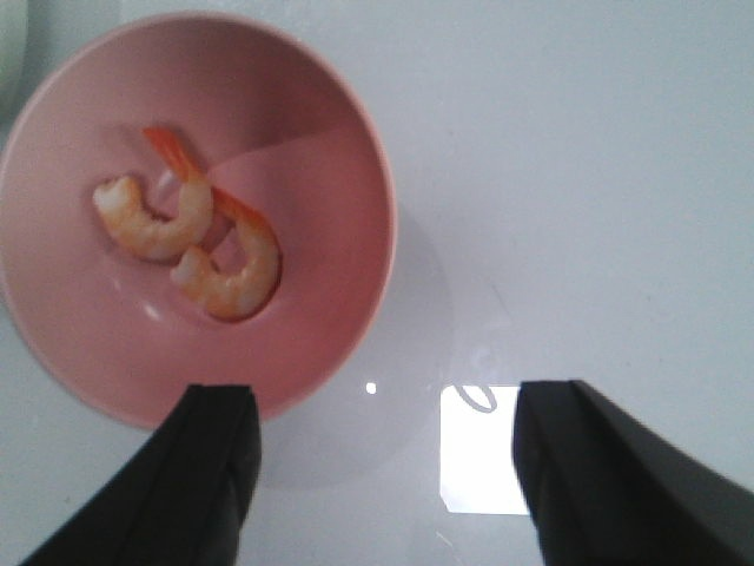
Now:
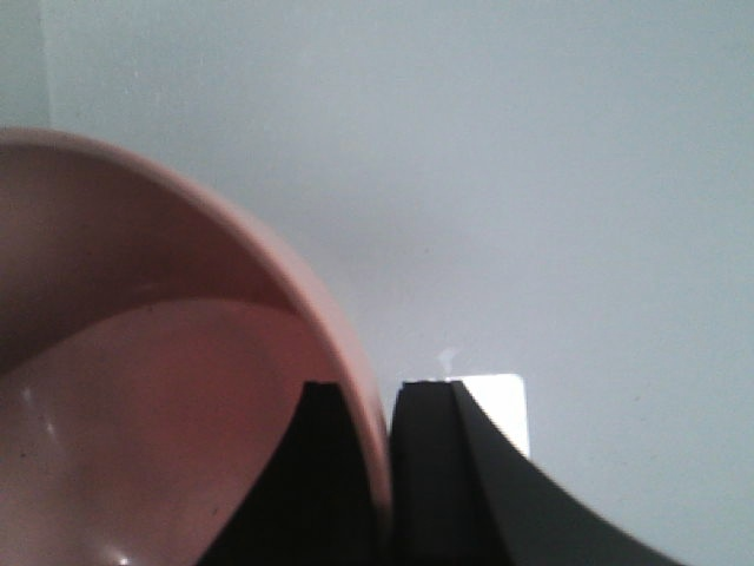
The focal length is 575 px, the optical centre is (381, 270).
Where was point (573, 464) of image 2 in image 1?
[586, 332]
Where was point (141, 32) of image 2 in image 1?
out of view
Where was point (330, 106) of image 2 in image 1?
out of view
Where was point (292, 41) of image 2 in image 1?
out of view
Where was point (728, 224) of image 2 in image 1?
out of view
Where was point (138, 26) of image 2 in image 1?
out of view
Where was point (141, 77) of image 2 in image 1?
out of view
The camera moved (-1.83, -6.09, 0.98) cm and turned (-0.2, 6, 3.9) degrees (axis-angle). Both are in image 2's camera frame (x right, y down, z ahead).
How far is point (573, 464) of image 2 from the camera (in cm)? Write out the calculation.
In image 1: (586, 332)
Lens distortion: small
Corrected for the turn = (586, 332) rotated by (0.2, -6, -3.9) degrees = (524, 316)
Parallax in y = 316 - 464 = -148 px
Pixels from centre = 316 - 270 = 46 px
Depth = (focal length * move down - pixels from centre * move ahead) / parallax = (575 * (-6.09) - 46 * 0.98) / (-148) = (-3501.75 - 45.08) / (-148) = -3546.83 / (-148) = 24.0 cm
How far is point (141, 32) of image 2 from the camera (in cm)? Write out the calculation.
In image 1: out of view, so can't triangulate
Depth ~ 23.3 cm
